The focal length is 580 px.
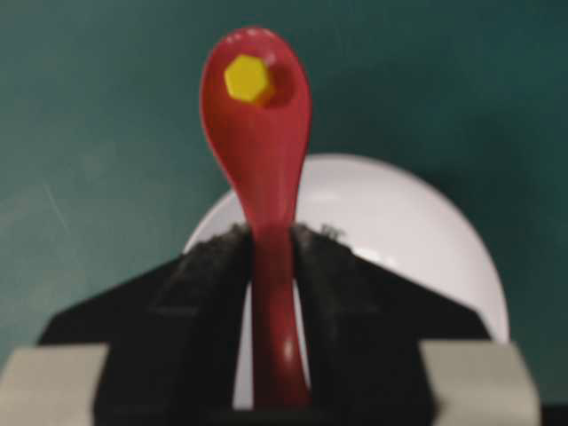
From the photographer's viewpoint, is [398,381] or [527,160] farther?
[527,160]

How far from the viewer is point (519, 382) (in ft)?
0.221

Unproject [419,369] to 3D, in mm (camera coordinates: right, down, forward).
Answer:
(18, 20, 76)

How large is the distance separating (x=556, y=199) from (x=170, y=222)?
0.221m

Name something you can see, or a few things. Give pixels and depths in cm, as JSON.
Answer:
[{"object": "spoon", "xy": [262, 160], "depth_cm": 16.4}, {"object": "yellow hexagonal prism block", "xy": [248, 79], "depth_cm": 16.7}]

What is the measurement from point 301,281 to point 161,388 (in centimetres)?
6.3

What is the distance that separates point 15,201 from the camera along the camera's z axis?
37.4cm

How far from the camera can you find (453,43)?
33.1cm

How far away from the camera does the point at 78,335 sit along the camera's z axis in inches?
3.22

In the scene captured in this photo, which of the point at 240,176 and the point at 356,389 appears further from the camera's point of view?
the point at 240,176

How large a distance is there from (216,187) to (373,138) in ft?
0.322

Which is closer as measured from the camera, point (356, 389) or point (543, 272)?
point (356, 389)

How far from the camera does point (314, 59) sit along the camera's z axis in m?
0.345

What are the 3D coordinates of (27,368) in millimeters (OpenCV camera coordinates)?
(-33, 19, 74)

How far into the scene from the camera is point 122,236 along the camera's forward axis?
359mm

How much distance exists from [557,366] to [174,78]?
10.85 inches

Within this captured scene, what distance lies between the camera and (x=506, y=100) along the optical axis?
322 mm

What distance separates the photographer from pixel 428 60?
1.092 ft
